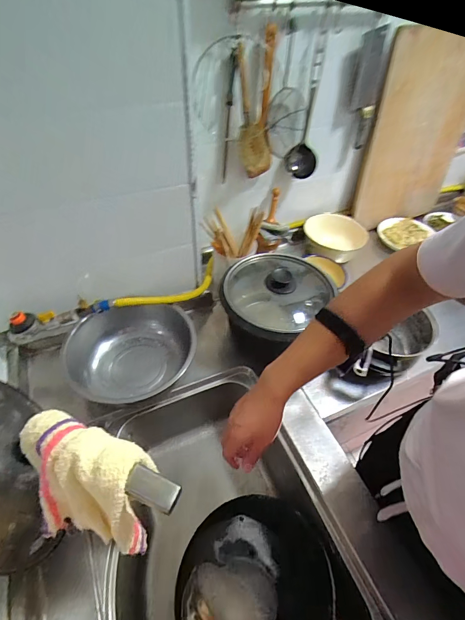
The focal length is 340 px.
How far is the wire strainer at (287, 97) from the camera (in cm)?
79.2
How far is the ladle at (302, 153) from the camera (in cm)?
82.3
